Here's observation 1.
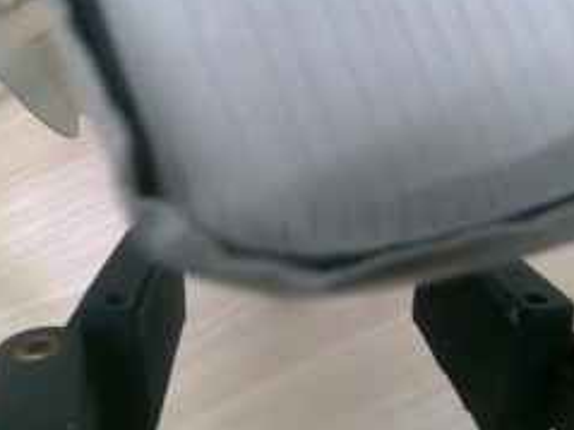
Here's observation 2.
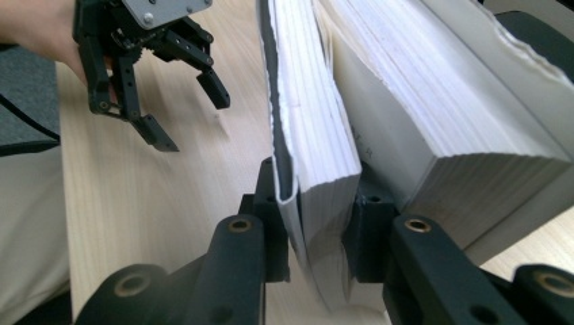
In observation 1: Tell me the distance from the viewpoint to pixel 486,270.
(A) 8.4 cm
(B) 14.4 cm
(A) 8.4 cm

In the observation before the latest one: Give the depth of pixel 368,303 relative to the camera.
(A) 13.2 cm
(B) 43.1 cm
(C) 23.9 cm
(C) 23.9 cm

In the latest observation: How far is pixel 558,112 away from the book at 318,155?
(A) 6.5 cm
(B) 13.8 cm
(A) 6.5 cm

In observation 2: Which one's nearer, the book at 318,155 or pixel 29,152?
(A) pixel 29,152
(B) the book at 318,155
(B) the book at 318,155

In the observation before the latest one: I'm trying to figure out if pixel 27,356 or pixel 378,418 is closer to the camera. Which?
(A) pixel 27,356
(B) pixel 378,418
(A) pixel 27,356

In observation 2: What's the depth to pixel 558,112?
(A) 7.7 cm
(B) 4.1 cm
(A) 7.7 cm

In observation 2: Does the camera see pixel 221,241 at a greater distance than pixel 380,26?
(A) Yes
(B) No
(B) No

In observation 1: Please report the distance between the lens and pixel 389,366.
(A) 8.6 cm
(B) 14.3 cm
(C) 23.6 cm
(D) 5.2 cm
(C) 23.6 cm

